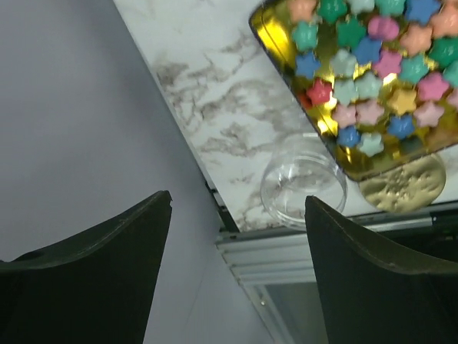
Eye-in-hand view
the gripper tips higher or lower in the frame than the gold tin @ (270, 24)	lower
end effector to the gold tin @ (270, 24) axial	18.0 cm
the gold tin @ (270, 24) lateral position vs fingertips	2.7 cm to the right
